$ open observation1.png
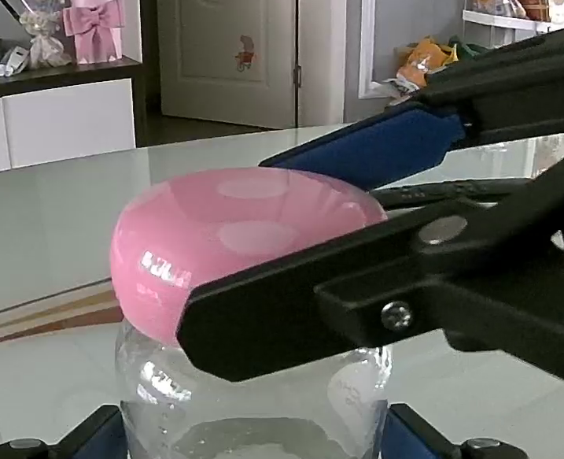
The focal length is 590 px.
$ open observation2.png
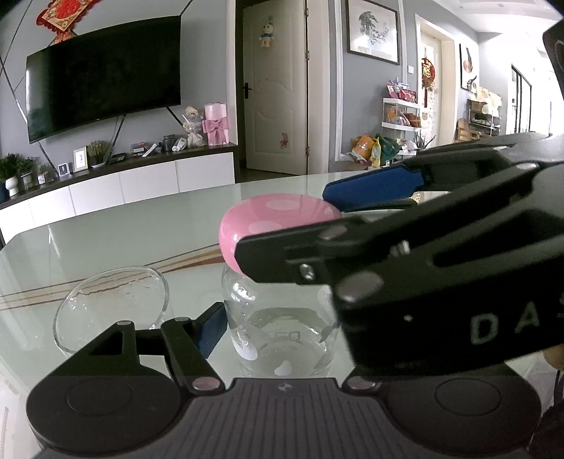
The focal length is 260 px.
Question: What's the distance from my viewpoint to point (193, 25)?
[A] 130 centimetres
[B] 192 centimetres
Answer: [A] 130 centimetres

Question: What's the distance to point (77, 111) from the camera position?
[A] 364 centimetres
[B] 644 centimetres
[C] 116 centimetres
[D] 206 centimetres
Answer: [C] 116 centimetres

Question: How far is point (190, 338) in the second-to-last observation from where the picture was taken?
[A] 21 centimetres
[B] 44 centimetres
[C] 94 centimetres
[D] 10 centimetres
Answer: [D] 10 centimetres

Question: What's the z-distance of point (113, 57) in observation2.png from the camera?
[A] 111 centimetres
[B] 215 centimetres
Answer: [A] 111 centimetres

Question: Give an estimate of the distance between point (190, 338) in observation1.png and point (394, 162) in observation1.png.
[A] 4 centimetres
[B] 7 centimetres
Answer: [B] 7 centimetres

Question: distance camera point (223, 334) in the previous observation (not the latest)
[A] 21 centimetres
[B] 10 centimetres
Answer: [B] 10 centimetres

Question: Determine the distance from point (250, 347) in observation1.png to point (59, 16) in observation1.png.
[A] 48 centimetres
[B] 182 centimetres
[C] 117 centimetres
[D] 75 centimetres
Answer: [B] 182 centimetres

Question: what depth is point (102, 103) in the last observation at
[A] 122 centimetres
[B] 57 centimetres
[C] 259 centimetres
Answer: [A] 122 centimetres

